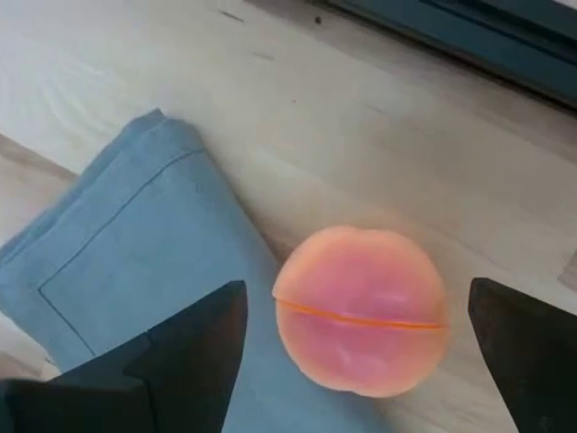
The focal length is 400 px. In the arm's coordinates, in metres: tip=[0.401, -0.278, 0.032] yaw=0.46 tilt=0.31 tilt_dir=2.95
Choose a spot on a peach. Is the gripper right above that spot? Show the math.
Peach: pixel (360, 325)
Spot straight below the gripper: (362, 287)
Offset right in the picture ≈ 0.000 m
Offset up in the picture ≈ -0.009 m
Picture right, in the arm's axes = (cos(yaw), sin(yaw)) = (cos(0.46), sin(0.46)) = (0.896, 0.444)
Picture up, in the arm's axes = (-sin(yaw), cos(yaw)) = (-0.444, 0.896)
Move = offset right × picture right + offset up × picture up = 0.000 × (0.896, 0.444) + (-0.009) × (-0.444, 0.896) = (0.004, -0.008) m
Goal = tip + move = (0.401, -0.278) + (0.004, -0.008) = (0.405, -0.286) m
Length of the move = √(0.004² + (-0.008)²) = 0.009 m
Lined up (within 0.02 m)? 0.009 < 0.02, so yes
